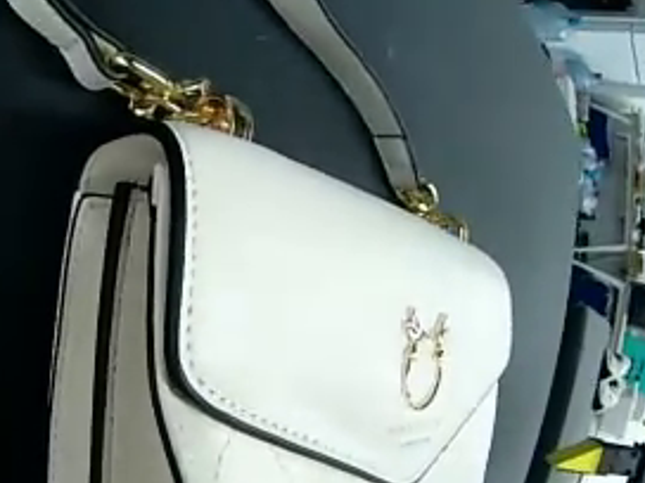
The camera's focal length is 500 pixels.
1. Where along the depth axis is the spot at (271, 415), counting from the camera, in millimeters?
102
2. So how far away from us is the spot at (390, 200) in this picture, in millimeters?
247
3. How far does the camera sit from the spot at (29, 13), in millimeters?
103
